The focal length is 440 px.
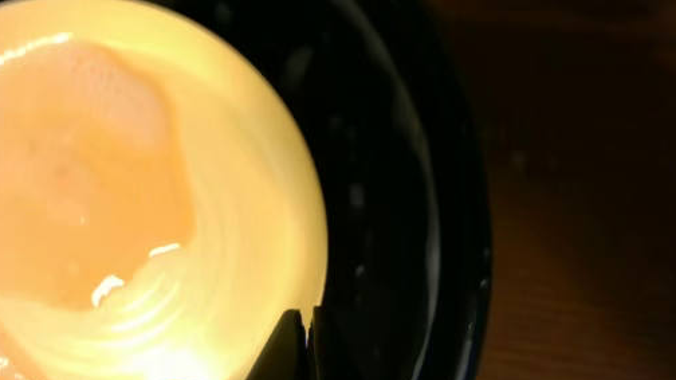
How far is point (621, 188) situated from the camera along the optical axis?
0.195 m

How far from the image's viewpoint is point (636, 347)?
0.198m

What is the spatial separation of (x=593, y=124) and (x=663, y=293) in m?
0.079

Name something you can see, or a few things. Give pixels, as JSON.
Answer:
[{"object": "orange film", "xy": [50, 202]}]

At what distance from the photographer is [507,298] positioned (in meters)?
0.192

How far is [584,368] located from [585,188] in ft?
0.254

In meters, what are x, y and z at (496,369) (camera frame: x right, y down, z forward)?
(0.068, 0.077, 0.193)

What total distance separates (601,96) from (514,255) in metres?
0.077

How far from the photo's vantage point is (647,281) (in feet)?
0.649

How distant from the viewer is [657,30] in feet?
0.640

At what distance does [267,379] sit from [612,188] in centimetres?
18.4

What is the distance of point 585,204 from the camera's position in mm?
194

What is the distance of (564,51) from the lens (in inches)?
7.53

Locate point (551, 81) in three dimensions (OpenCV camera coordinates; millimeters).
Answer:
(90, -46, 191)

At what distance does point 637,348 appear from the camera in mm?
198
